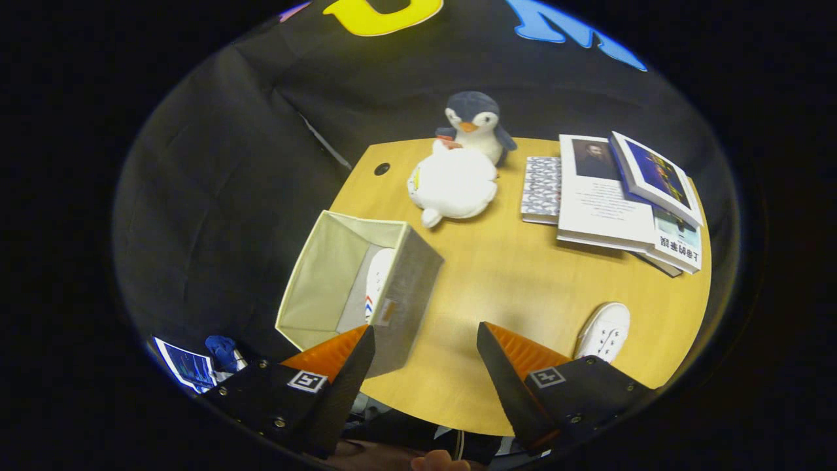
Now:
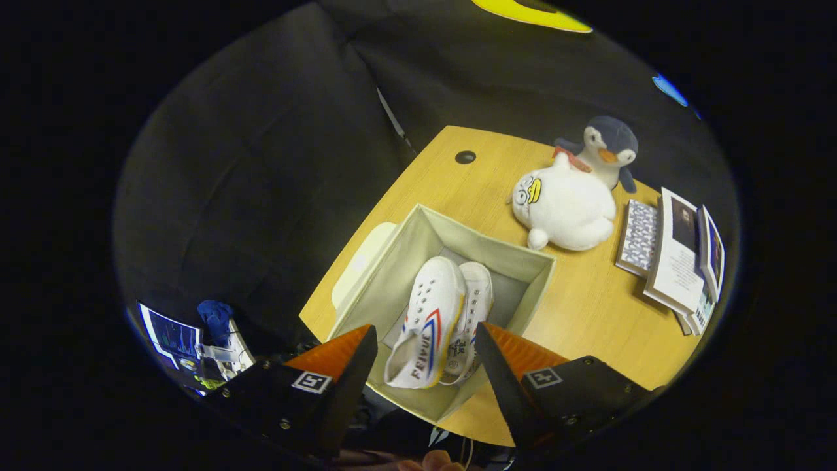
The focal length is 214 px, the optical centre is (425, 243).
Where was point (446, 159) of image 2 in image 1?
[368, 174]
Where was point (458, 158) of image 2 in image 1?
[376, 171]
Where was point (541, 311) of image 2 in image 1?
[449, 282]
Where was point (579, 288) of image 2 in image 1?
[488, 252]
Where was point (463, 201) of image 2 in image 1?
[380, 205]
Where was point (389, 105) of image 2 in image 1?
[322, 139]
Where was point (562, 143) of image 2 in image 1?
[440, 131]
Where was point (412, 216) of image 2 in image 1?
[321, 221]
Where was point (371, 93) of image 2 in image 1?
[304, 131]
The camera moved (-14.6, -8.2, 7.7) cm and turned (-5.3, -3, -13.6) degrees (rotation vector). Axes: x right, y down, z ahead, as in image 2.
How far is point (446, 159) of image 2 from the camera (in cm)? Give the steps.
In image 1: (368, 174)
Lens distortion: too large to triangulate
Depth ~ 58.3 cm
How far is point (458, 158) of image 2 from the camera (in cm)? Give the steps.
In image 1: (376, 171)
Lens distortion: too large to triangulate
Depth ~ 56.7 cm
